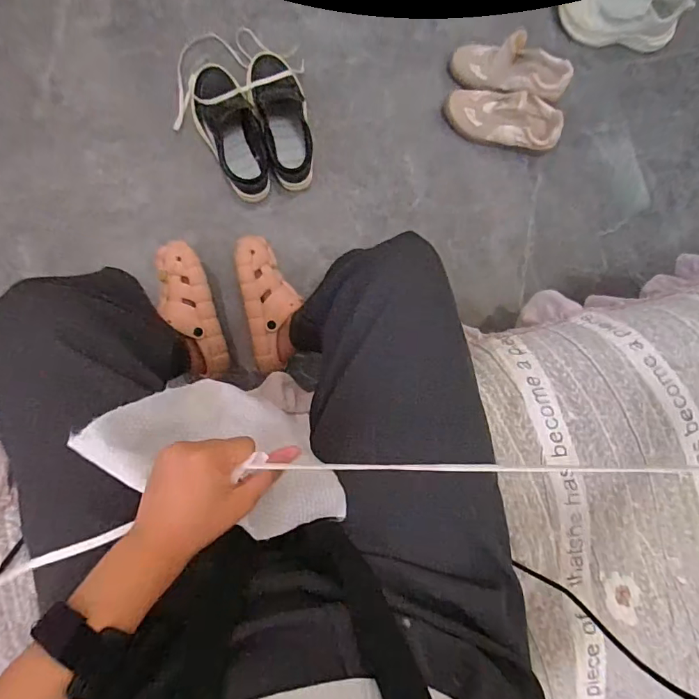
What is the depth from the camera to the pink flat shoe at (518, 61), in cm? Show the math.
Opposite edges: (452, 53), (573, 73)
Physical size parallel to the image plane ≈ 23.3 cm
Apparent size = √((573 - 452)² + (73 - 53)²) = 123 px
Focal length ≈ 460 px
Depth = focal length × physical size / apparent size = 460 × 23.3 / 123 = 87.1 cm
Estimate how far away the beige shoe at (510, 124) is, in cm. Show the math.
Opposite edges: (442, 107), (564, 125)
Physical size parallel to the image plane ≈ 23.5 cm
Apparent size = √((564 - 442)² + (125 - 107)²) = 123 px
Depth = focal length × physical size / apparent size = 460 × 23.5 / 123 = 87.9 cm
